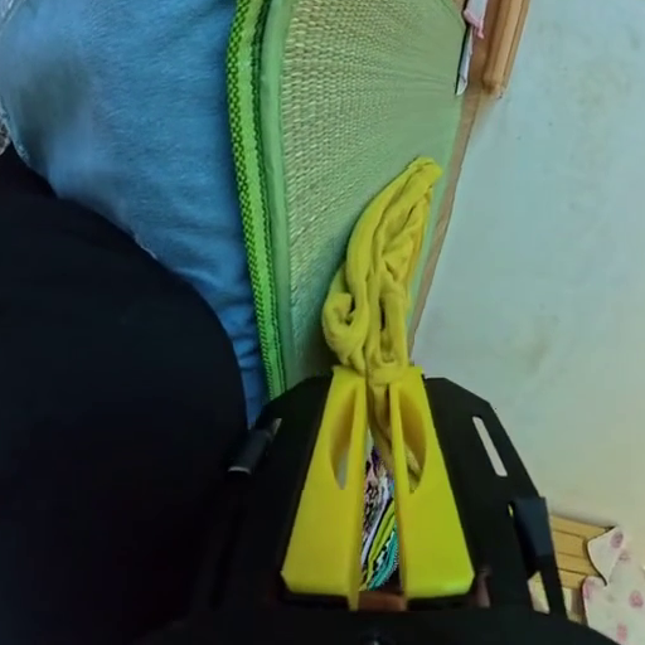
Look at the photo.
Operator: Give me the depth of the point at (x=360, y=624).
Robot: About 4.3 centimeters.
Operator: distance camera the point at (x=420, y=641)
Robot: About 3.8 centimeters.
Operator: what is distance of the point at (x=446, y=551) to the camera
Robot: About 5.7 centimeters.
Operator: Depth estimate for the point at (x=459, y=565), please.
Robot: About 5.4 centimeters.
